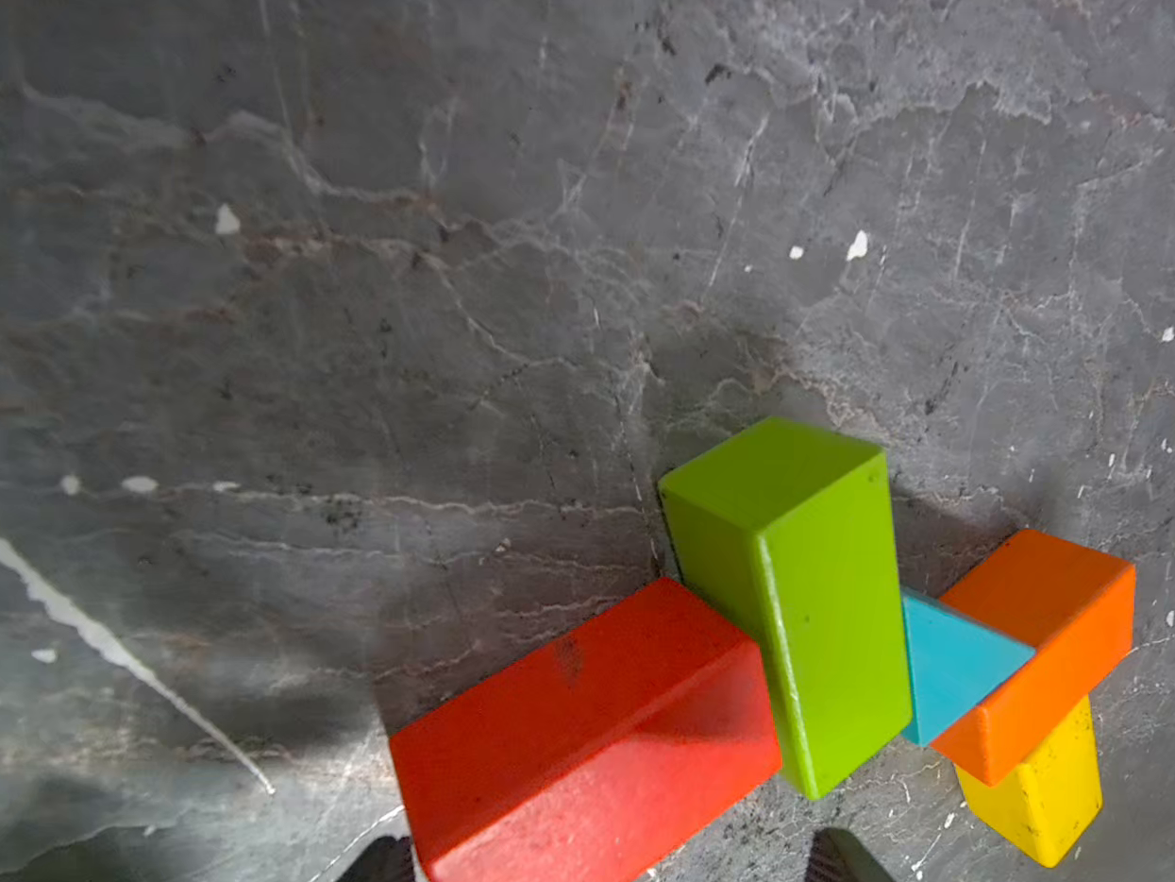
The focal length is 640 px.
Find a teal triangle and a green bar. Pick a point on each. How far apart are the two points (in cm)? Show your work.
Teal triangle: at (962, 658), depth: about 13.3 cm
Green bar: at (773, 505), depth: about 10.1 cm
Offset in the image plane: about 5.6 cm
Depth offset = 13.3 - 10.1 = 3.2 cm
Straight-line distance = sqrt(offset in the image plane^2 + depth offset^2) = sqrt(5.6^2 + 3.2^2) = 6.4 cm
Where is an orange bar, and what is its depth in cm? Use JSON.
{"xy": [1049, 592], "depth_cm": 16.1}
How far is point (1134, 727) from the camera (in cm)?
26.9
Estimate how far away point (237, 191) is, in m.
0.080
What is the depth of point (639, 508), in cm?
12.1
